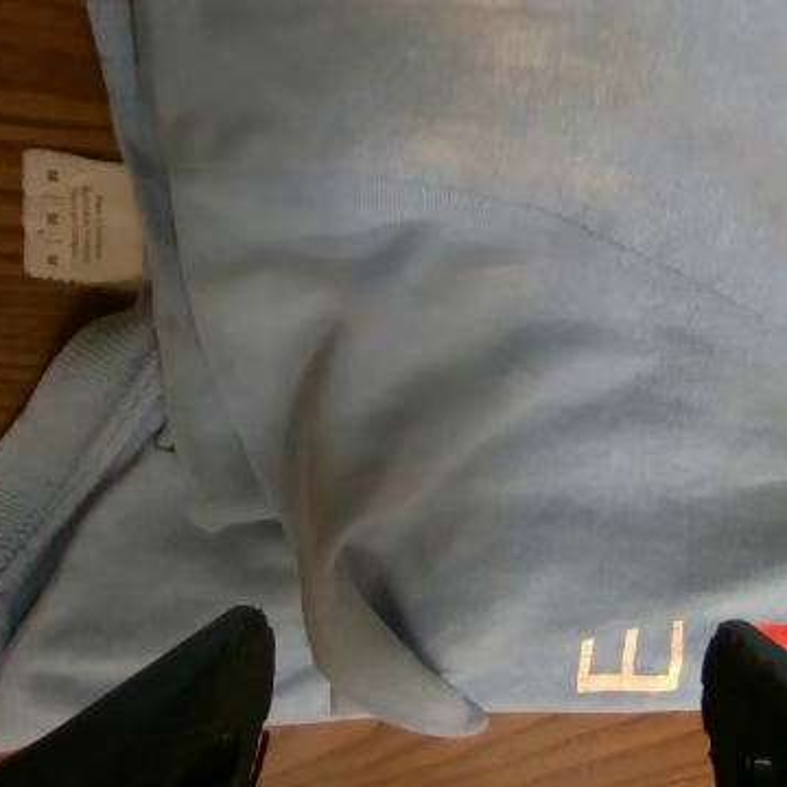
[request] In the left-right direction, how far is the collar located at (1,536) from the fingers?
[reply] Left by 116 millimeters
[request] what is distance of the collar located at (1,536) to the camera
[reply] 166 millimeters
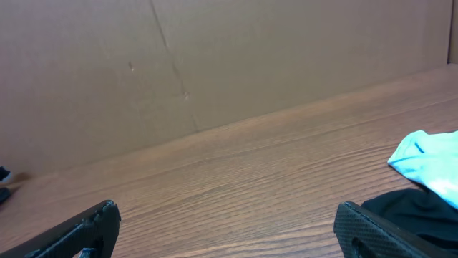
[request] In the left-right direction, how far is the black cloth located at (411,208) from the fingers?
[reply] Right by 212 millimeters
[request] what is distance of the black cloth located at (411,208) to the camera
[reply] 264 millimeters
